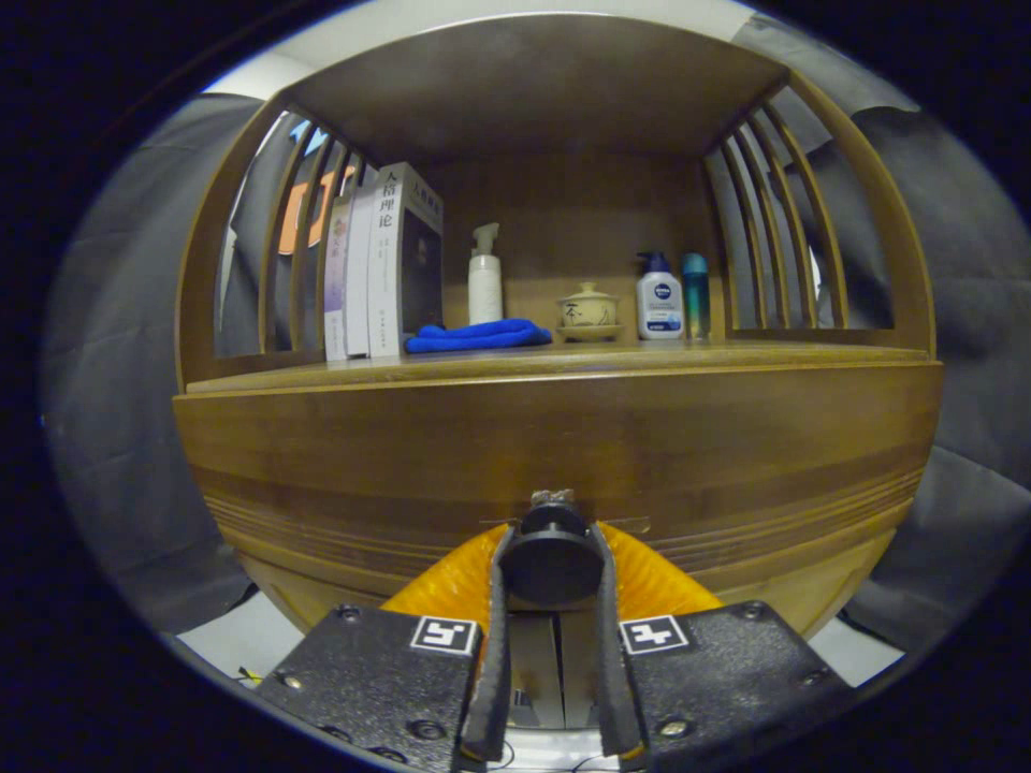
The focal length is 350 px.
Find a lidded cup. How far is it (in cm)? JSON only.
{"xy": [587, 310], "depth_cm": 40.7}
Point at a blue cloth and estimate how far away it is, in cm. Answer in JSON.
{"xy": [478, 335], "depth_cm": 35.2}
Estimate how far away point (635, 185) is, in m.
0.441
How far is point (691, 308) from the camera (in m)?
0.454
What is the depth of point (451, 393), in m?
0.149
